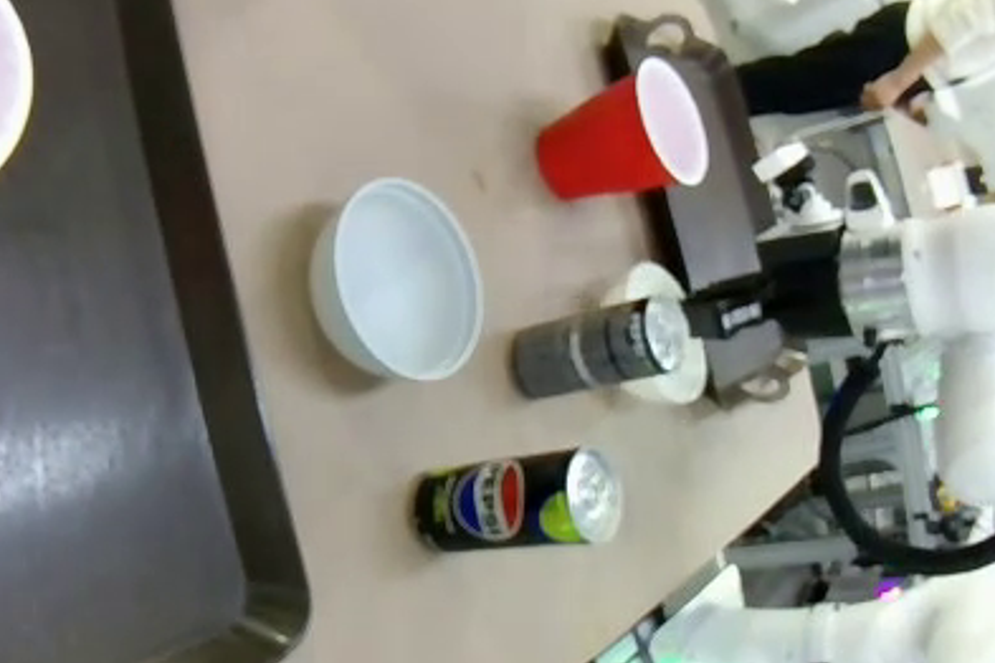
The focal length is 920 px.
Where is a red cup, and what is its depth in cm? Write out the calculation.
Location: (629, 140)
Opposite edges: (592, 98), (653, 188)
Apparent span = √((653 − 592)² + (188 − 98)²) = 109 px
Actual span ≈ 8.1 cm
Depth = focal length × actual span / apparent span = 920 × 8.1 / 109 = 68.4 cm
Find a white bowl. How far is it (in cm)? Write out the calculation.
Location: (398, 302)
Opposite edges: (397, 180), (397, 375)
Apparent span = 375 − 180 = 195 px
Actual span ≈ 11.2 cm
Depth = focal length × actual span / apparent span = 920 × 11.2 / 195 = 52.8 cm
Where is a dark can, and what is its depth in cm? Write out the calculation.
Location: (560, 494)
Opposite edges: (515, 460), (520, 546)
Apparent span = √((520 − 515)² + (546 − 460)²) = 86 px
Actual span ≈ 4.7 cm
Depth = focal length × actual span / apparent span = 920 × 4.7 / 86 = 50.3 cm
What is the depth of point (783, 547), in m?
2.49
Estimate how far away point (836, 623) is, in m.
0.91
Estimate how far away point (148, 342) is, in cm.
41.9
